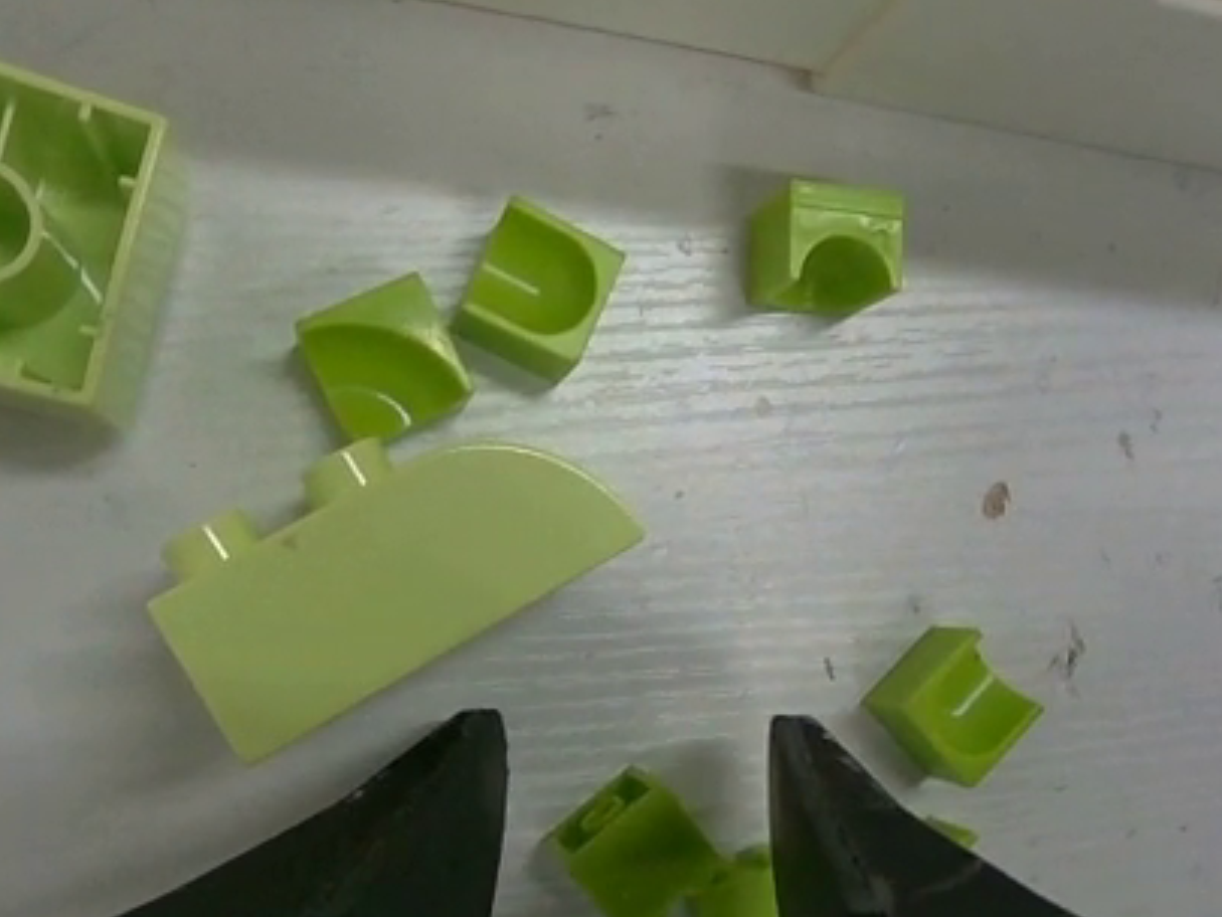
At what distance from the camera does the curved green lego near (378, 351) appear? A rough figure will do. about 5 in
